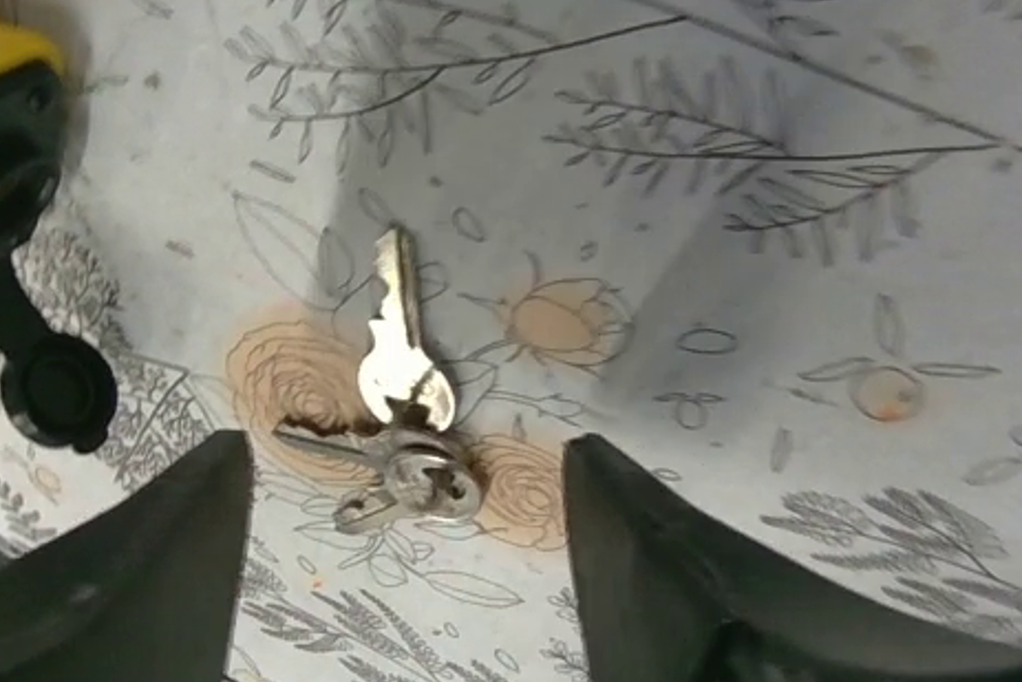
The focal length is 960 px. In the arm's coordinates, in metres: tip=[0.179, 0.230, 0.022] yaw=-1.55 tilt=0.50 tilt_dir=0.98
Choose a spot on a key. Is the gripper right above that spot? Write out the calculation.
Key: pixel (407, 389)
Going straight down, the gripper lands at: (457, 381)
Offset right in the picture ~ -0.009 m
Offset up in the picture ~ -0.004 m
Picture right, in the arm's axes = (cos(yaw), sin(yaw)) = (cos(-1.55), sin(-1.55)) = (0.021, -1.000)
Picture up, in the arm's axes = (-sin(yaw), cos(yaw)) = (1.000, 0.021)
Move = offset right * picture right + offset up * picture up = -0.009 * (0.021, -1.000) + (-0.004) * (1.000, 0.021) = (-0.004, 0.009) m
Goal = tip + move = (0.179, 0.230) + (-0.004, 0.009) = (0.175, 0.239) m
Length of the move = sqrt((-0.004)**2 + 0.009**2) = 0.010 m
Lined up (within 0.02 m)? 0.010 < 0.02, so yes
